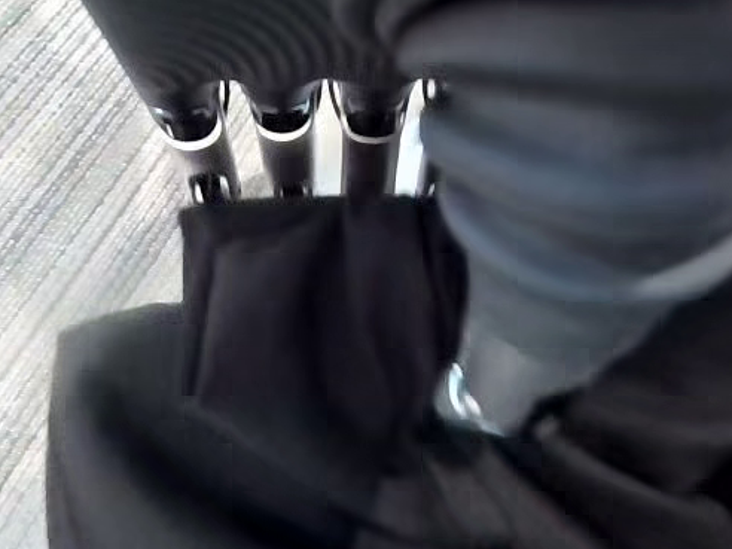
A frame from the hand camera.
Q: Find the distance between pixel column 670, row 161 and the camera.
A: 5.7 cm
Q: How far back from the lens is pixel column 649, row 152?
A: 5.6 cm
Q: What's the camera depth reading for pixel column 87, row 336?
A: 10.2 cm
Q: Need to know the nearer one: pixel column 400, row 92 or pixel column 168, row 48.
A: pixel column 168, row 48
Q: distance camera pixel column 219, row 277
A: 9.5 cm
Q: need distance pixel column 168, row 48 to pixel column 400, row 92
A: 4.1 cm
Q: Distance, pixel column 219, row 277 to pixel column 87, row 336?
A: 3.7 cm
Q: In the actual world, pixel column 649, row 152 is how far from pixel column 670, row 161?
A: 0.3 cm
